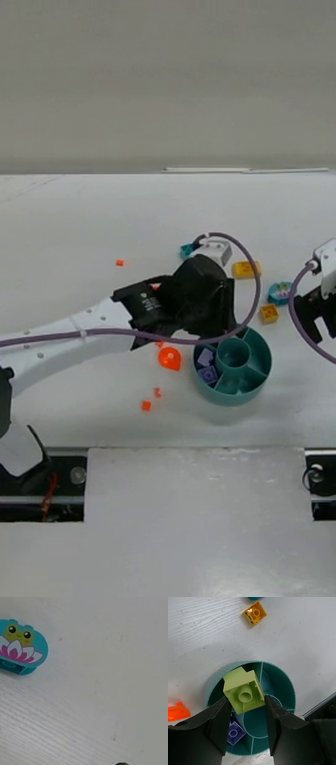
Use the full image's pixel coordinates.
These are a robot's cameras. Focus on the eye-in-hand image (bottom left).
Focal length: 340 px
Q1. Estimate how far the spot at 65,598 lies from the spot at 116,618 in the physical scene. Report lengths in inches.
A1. 2.5 inches.

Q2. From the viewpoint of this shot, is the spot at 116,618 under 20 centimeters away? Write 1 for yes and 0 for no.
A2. 0

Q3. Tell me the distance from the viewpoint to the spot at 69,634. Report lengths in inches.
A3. 14.9 inches.

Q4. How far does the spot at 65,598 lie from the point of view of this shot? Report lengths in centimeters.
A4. 38.7 centimeters.

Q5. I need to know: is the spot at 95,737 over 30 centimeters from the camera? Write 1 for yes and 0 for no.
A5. 1

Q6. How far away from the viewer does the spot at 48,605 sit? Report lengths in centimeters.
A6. 37.7 centimeters.

